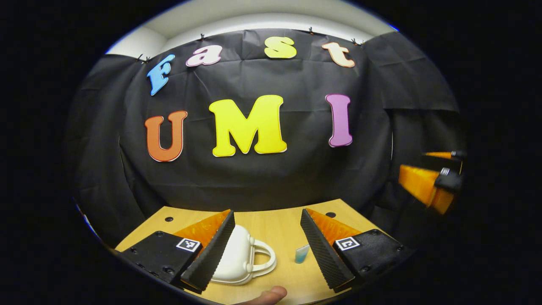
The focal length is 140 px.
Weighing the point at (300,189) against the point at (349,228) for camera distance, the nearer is the point at (349,228).
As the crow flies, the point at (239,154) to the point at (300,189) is 32.6 cm.
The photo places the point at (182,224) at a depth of 43.4 cm.
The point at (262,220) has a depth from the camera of 52.5 cm.
